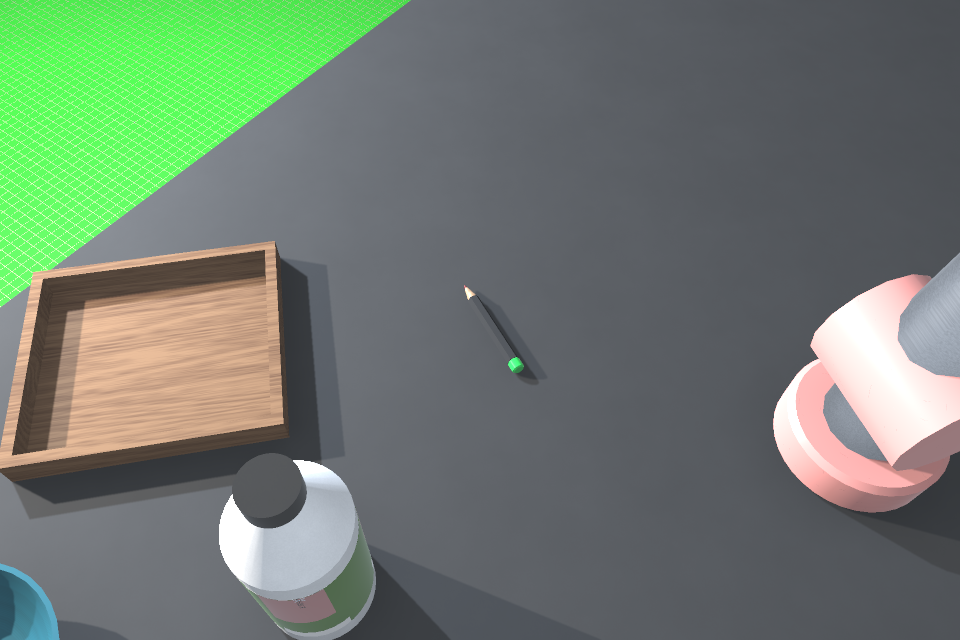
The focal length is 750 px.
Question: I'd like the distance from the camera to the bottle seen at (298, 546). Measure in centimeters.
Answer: Maybe 34.2 cm.

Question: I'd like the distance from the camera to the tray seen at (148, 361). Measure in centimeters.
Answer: Maybe 53.9 cm.

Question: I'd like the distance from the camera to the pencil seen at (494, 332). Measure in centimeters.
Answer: Maybe 55.1 cm.

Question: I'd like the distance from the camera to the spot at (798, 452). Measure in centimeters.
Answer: Maybe 48.4 cm.

